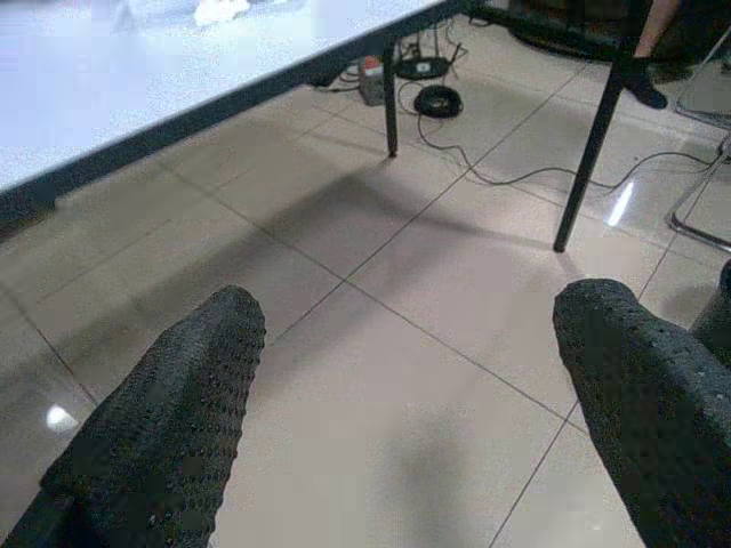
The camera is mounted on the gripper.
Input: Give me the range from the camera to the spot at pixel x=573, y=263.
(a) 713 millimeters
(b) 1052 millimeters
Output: b
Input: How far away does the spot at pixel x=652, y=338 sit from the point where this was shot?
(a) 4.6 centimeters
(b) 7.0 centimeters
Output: b
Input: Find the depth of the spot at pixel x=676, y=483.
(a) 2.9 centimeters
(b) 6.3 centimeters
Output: b
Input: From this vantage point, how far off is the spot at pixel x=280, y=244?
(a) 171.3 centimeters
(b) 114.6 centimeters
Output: b
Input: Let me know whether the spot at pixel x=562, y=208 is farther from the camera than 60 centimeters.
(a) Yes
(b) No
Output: a
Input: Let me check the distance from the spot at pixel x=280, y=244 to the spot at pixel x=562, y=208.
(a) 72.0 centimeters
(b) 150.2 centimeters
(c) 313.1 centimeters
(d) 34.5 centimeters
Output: a
